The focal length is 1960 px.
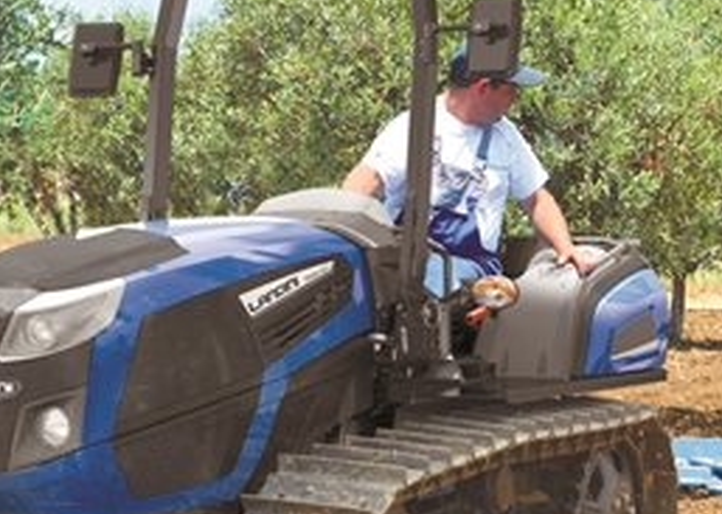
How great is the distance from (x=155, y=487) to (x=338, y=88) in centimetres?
1220

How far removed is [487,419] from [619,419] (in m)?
1.03

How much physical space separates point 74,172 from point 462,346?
3598cm

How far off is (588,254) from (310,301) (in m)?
1.86

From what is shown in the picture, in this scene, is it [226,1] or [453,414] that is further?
[226,1]

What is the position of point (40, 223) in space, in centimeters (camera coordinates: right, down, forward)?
(-767, -81, 4689)

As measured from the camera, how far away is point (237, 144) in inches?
1113

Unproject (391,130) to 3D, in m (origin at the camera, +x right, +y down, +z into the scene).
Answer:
(0.13, -0.55, 8.62)

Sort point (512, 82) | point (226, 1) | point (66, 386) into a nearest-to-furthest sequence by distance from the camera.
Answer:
point (66, 386) → point (512, 82) → point (226, 1)

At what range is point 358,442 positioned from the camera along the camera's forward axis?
26.2 feet

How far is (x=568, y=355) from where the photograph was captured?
8.88 m

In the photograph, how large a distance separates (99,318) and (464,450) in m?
1.70

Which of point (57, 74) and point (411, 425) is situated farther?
point (57, 74)

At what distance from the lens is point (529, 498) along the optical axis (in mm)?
9112

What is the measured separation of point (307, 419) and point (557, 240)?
5.71ft

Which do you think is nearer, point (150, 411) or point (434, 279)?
point (150, 411)

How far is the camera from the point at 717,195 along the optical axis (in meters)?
21.4

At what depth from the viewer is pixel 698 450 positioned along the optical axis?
37.1 ft

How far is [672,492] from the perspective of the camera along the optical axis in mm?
9975

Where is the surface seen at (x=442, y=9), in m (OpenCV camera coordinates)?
(0.77, -2.36, 19.09)

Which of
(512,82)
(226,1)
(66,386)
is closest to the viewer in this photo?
(66,386)

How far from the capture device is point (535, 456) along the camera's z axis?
8.79 m

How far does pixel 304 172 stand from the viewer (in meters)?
20.3
